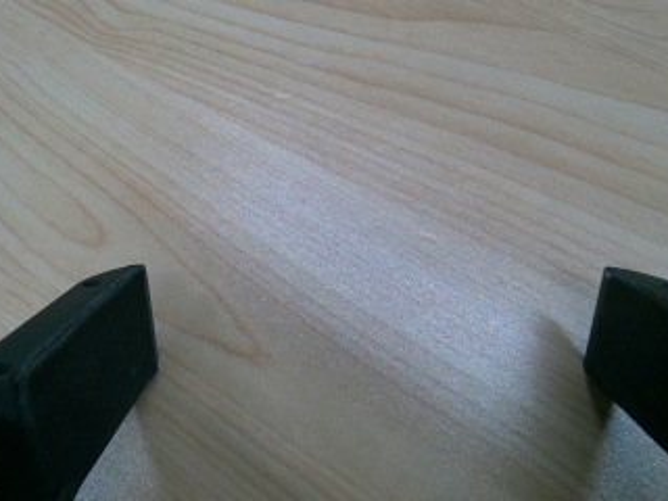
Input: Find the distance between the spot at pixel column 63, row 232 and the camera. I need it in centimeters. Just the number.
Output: 11
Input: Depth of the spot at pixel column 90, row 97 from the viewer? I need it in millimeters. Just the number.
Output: 131
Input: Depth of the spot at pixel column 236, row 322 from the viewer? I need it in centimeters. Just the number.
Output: 10
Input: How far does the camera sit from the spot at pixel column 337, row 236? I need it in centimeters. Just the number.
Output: 11
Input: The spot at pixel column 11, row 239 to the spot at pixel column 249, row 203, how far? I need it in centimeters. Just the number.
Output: 6
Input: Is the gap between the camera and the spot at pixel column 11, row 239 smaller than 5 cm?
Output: no
